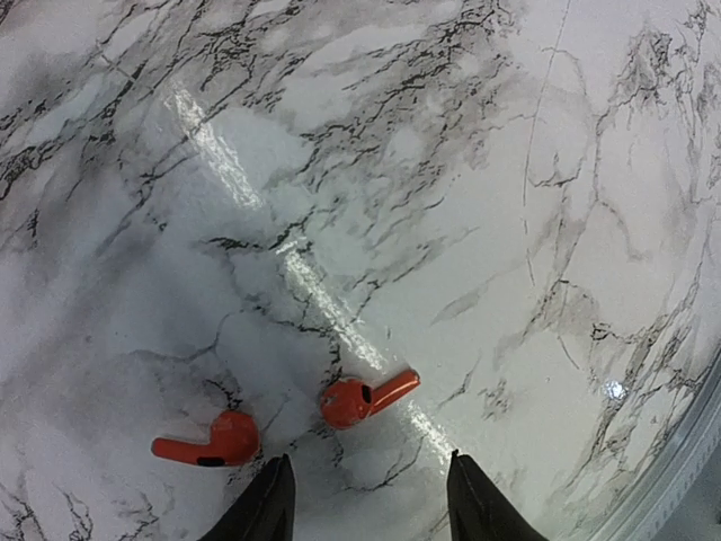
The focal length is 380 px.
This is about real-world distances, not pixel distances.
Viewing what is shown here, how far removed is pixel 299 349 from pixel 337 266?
0.03 m

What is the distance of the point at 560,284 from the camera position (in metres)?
0.14

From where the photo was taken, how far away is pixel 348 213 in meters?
0.11

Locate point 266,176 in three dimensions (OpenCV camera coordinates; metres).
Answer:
(-0.029, -0.029, 0.103)

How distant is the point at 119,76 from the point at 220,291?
0.07m

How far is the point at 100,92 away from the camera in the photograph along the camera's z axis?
0.279 feet

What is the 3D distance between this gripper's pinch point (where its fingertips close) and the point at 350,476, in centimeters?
3.0

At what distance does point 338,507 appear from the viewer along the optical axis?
0.388ft

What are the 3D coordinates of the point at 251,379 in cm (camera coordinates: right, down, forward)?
(-3.4, 3.0, 10.6)

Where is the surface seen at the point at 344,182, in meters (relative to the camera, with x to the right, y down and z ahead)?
(-0.007, -0.028, 0.109)

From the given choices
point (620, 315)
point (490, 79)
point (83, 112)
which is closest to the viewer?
point (83, 112)

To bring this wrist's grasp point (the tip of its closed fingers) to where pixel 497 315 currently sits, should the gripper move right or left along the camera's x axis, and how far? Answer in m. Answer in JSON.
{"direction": "right", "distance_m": 0.045}

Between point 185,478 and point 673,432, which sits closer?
point 185,478

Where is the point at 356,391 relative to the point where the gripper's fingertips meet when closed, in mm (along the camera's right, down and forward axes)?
(-4, -21, 10)

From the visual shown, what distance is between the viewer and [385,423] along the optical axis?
12.0 centimetres

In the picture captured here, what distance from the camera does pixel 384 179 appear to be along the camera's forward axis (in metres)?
0.11

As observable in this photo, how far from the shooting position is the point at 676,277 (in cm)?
16.5

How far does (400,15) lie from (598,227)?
11.5cm

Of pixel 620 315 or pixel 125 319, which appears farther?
pixel 620 315

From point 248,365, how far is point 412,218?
0.07 m

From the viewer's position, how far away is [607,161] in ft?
0.46

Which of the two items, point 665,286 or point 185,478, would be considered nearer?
point 185,478

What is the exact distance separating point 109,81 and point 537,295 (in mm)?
163

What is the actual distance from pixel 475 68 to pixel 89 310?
149mm

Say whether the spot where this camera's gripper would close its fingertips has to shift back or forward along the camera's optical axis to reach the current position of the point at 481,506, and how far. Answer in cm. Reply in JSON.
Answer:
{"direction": "back", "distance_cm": 2.7}

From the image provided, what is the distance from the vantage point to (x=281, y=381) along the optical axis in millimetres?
109

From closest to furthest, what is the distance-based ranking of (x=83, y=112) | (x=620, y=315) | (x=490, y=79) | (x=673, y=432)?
(x=83, y=112) < (x=490, y=79) < (x=620, y=315) < (x=673, y=432)
